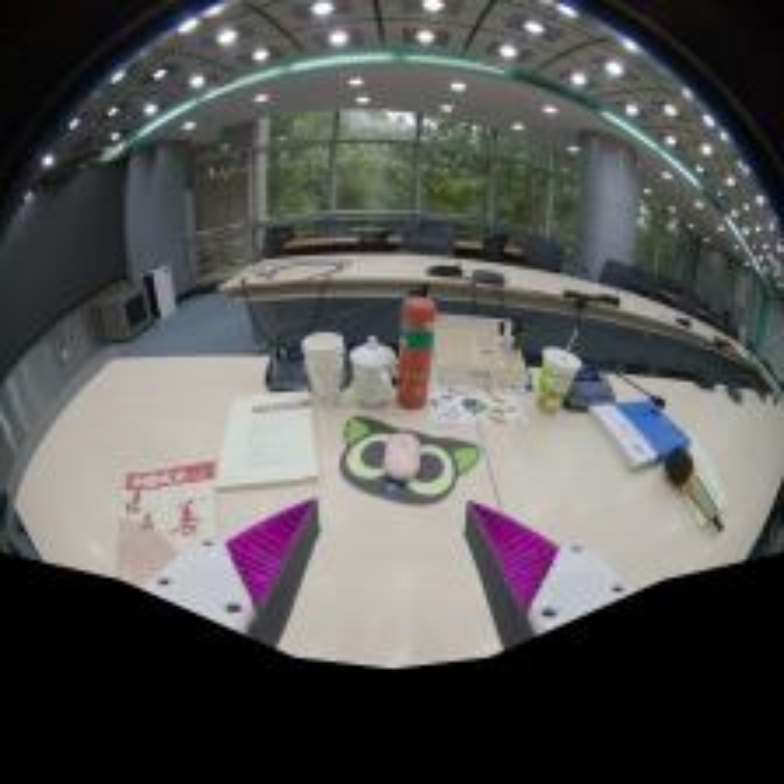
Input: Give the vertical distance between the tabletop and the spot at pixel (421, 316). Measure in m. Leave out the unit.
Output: 0.199
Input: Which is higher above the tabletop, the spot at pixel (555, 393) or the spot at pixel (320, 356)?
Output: spot at pixel (320, 356)
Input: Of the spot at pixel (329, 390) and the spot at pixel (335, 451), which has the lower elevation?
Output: spot at pixel (335, 451)
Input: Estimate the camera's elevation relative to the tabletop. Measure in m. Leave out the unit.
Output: 0.386
